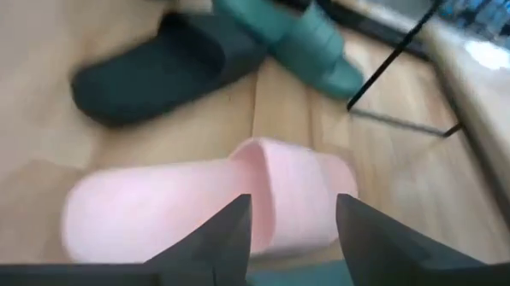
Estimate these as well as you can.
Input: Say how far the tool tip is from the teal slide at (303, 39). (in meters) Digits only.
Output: 0.313
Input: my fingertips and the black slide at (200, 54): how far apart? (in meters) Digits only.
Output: 0.246
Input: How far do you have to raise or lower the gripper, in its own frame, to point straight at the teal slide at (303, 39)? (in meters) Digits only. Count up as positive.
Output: 0.071
